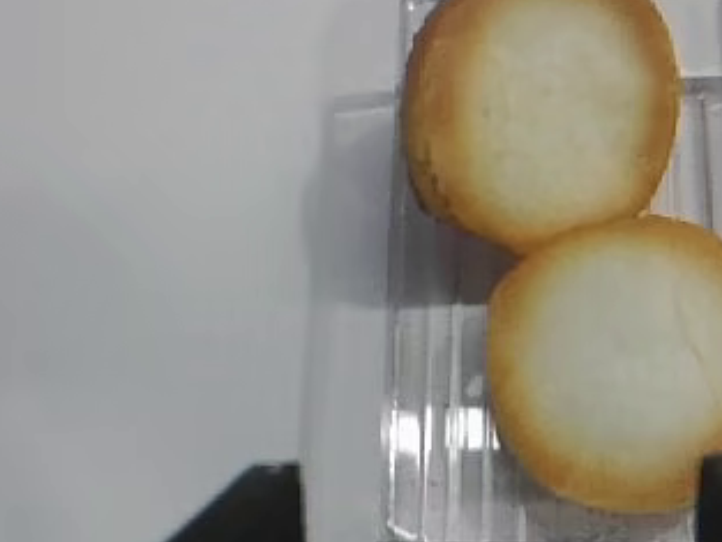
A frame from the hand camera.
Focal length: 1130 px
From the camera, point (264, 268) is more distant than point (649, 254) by 6.4 cm.
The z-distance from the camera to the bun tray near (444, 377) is 37.9 cm.
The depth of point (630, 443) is 32.7 cm.
